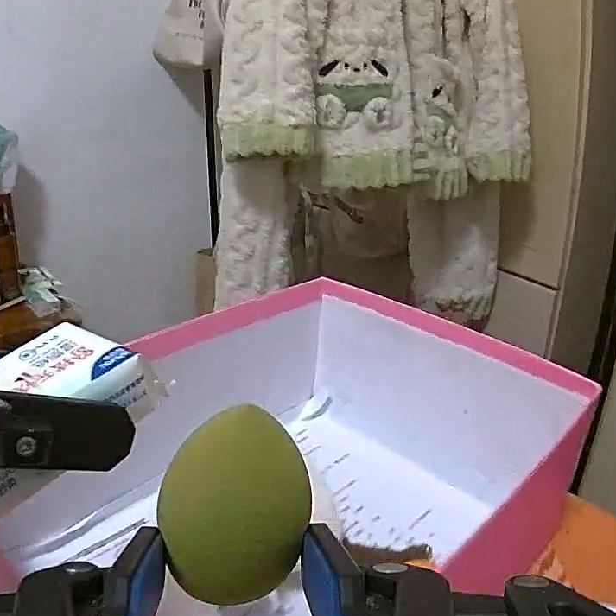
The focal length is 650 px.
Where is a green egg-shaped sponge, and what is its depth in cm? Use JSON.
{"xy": [233, 510], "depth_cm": 13.7}
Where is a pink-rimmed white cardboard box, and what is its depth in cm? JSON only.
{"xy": [445, 436], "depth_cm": 39.0}
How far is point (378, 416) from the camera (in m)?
0.429
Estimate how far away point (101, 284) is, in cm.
146.2
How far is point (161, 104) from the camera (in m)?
1.351
